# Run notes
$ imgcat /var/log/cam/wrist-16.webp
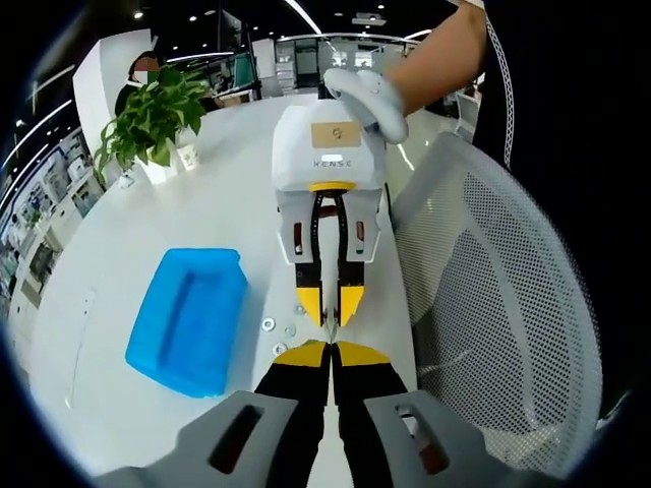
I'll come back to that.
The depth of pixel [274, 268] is 27.6 centimetres.
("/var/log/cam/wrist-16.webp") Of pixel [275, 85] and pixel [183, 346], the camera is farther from pixel [275, 85].
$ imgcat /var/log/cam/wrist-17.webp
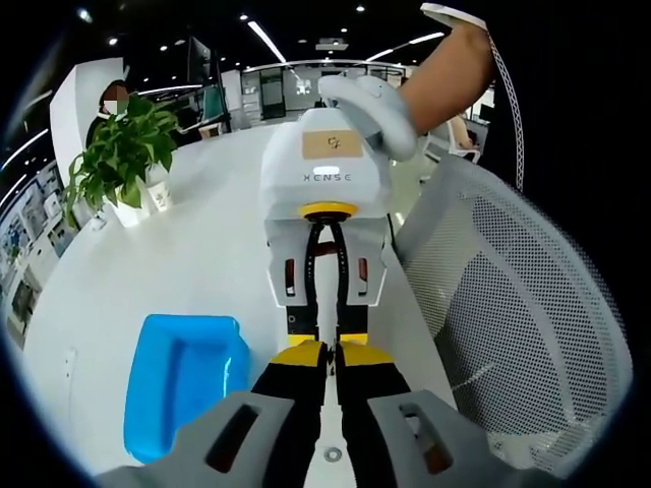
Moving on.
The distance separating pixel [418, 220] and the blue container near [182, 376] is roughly 36.4 centimetres.
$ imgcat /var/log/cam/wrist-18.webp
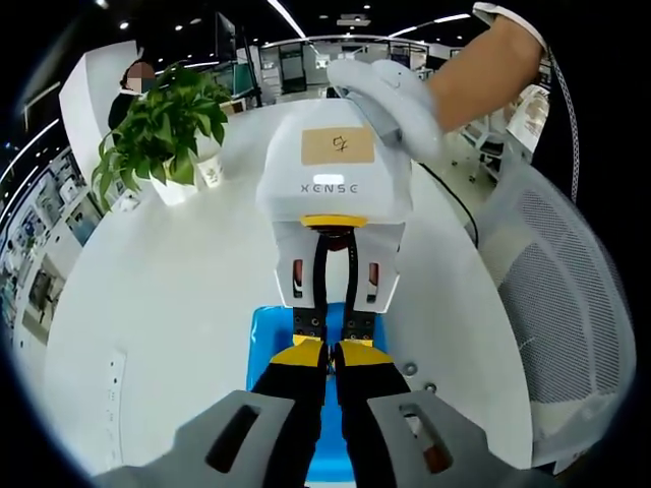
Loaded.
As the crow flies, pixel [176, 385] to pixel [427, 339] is 31.5 centimetres.
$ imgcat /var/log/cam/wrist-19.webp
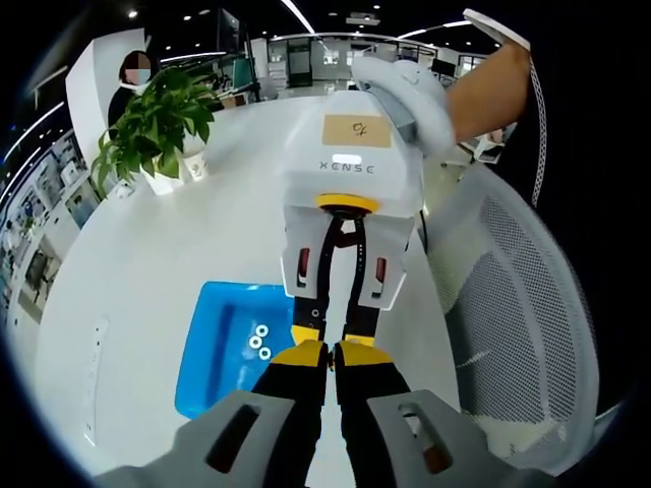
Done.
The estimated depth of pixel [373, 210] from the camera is 8.6 centimetres.
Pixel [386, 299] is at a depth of 13.4 centimetres.
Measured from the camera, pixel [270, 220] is 38.2 centimetres away.
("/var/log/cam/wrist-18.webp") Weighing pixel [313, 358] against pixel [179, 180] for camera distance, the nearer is pixel [313, 358].
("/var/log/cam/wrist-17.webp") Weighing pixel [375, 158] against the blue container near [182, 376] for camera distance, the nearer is pixel [375, 158].
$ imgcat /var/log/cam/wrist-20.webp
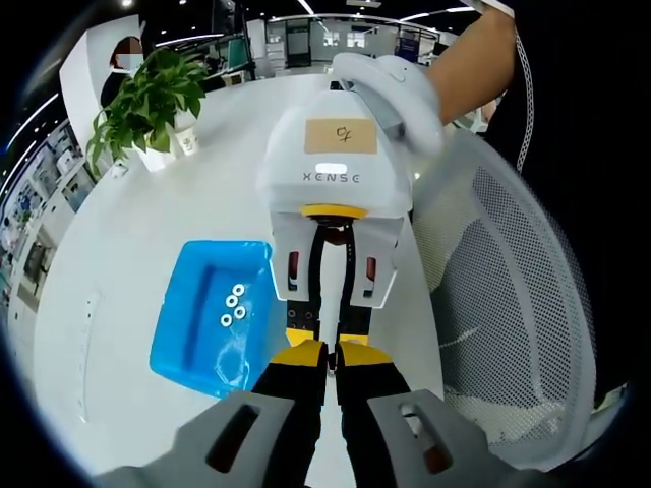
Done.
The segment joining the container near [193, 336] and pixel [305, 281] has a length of 18.5 centimetres.
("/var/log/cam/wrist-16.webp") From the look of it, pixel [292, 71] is 406.4 centimetres from the camera.
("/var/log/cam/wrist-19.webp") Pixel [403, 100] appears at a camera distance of 7.1 centimetres.
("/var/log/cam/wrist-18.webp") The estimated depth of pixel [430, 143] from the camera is 7.2 centimetres.
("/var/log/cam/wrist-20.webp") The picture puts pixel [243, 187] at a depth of 36.9 centimetres.
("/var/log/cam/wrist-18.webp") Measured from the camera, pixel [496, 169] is 159.7 centimetres away.
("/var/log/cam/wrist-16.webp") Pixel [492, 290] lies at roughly 16.7 centimetres from the camera.
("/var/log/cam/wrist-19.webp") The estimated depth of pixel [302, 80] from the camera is 425.1 centimetres.
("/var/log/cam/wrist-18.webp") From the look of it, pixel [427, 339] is 21.0 centimetres from the camera.
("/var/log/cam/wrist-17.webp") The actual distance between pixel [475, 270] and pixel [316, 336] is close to 19.9 centimetres.
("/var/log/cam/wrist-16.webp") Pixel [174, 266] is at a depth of 23.9 centimetres.
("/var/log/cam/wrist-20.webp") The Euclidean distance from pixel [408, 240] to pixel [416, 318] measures 11.6 centimetres.
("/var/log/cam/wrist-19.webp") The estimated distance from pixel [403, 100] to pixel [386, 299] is 11.5 centimetres.
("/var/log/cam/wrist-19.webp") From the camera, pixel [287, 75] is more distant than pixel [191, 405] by 396.4 centimetres.
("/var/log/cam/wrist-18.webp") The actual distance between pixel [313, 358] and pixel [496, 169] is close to 243.5 centimetres.
